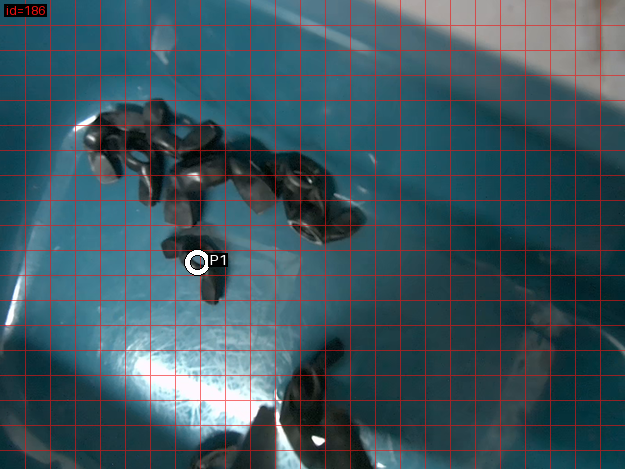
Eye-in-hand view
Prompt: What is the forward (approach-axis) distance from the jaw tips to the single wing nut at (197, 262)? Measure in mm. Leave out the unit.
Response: 29

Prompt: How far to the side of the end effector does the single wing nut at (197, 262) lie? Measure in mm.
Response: left 37

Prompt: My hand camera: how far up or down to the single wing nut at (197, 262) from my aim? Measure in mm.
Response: up 35

